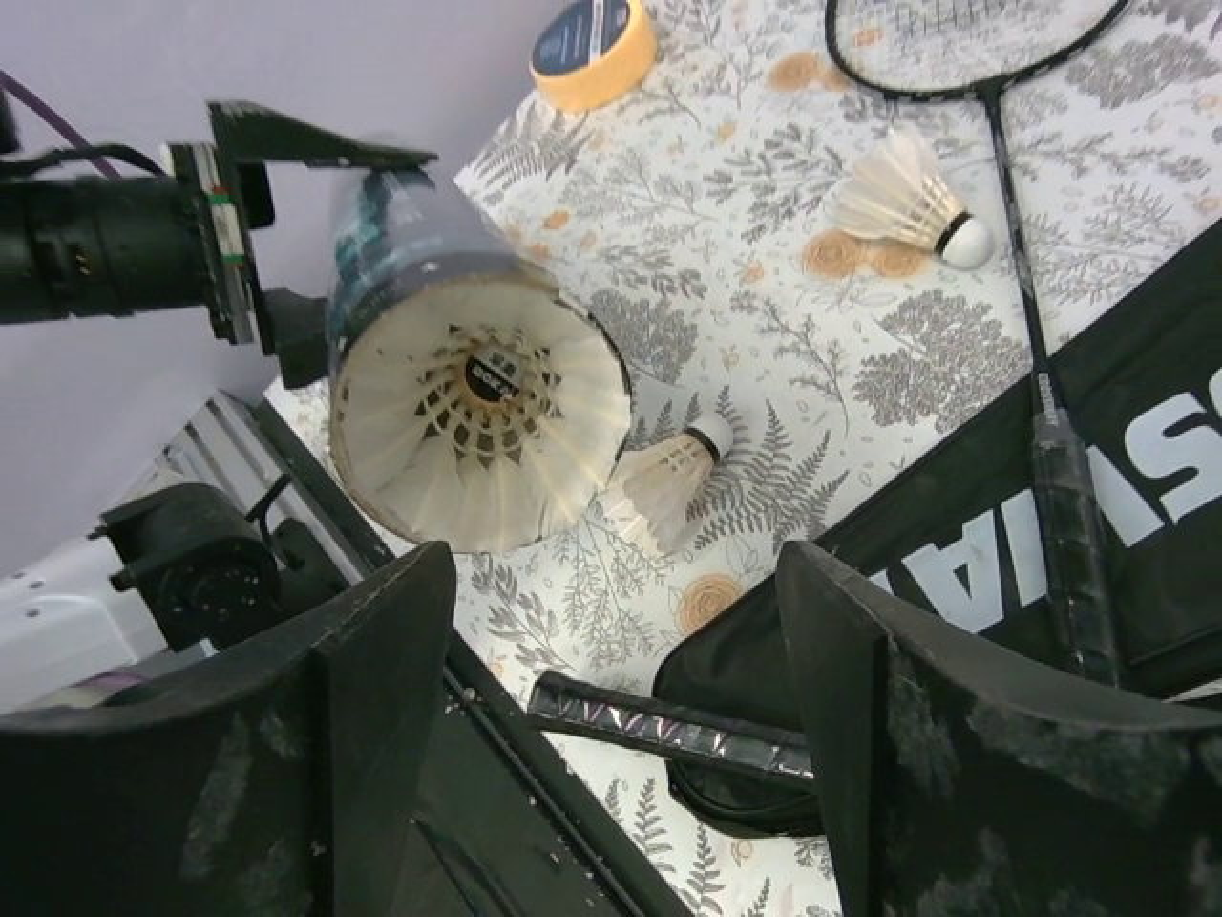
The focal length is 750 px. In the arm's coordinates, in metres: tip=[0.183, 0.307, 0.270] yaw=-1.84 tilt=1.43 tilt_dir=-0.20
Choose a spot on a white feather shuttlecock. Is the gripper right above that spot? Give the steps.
White feather shuttlecock: pixel (482, 405)
Where the gripper would land: (856, 761)
Gap right in the picture ≈ -0.029 m
Gap up in the picture ≈ 0.042 m
Picture right, in the arm's axes = (cos(yaw), sin(yaw)) = (cos(-1.84), sin(-1.84)) = (-0.266, -0.964)
Picture up, in the arm's axes = (-sin(yaw), cos(yaw)) = (0.964, -0.266)
Move = gap right × picture right + gap up × picture up = -0.029 × (-0.266, -0.964) + 0.042 × (0.964, -0.266) = (0.048, 0.017) m
New position = tip + move = (0.183, 0.307) + (0.048, 0.017) = (0.231, 0.324) m
Length of the move = √(0.048² + 0.017²) = 0.051 m
Lined up (within 0.02 m)? 0.051 ≥ 0.02, so no
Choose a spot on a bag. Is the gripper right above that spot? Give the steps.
Bag: pixel (948, 535)
Where the gripper would land: (856, 761)
Gap right in the picture ≈ 0.061 m
Gap up in the picture ≈ 0.098 m
Picture right, in the arm's axes = (cos(yaw), sin(yaw)) = (cos(-1.84), sin(-1.84)) = (-0.266, -0.964)
Picture up, in the arm's axes = (-sin(yaw), cos(yaw)) = (0.964, -0.266)
Move = gap right × picture right + gap up × picture up = 0.061 × (-0.266, -0.964) + 0.098 × (0.964, -0.266) = (0.078, -0.085) m
New position = tip + move = (0.183, 0.307) + (0.078, -0.085) = (0.261, 0.222) m
Length of the move = √(0.078² + (-0.085)²) = 0.115 m
Lined up (within 0.02 m)? 0.115 ≥ 0.02, so no
